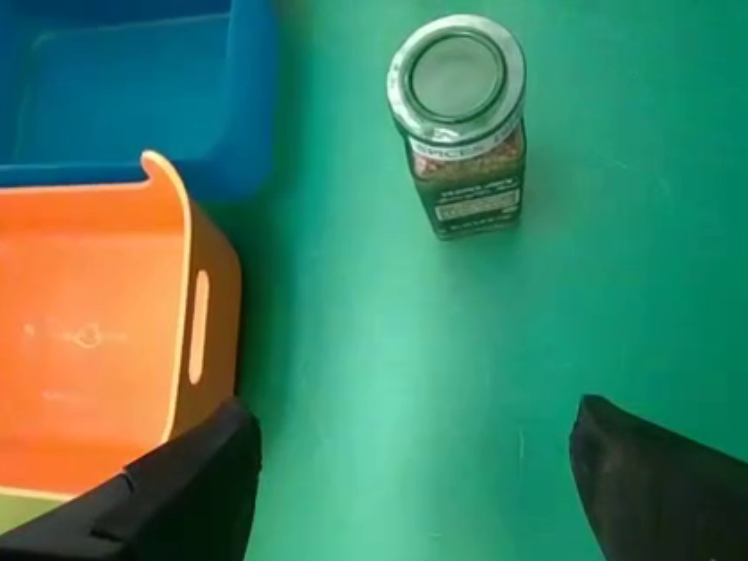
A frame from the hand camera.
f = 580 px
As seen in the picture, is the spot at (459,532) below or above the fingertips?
below
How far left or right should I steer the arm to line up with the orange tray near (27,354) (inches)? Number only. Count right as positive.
-7.9
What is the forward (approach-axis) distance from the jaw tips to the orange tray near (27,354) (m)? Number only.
0.206
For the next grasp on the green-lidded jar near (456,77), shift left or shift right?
right
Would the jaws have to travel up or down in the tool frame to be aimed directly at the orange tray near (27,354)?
down
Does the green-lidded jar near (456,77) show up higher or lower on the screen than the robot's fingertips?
higher
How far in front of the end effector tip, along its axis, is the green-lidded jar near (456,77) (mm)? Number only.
104
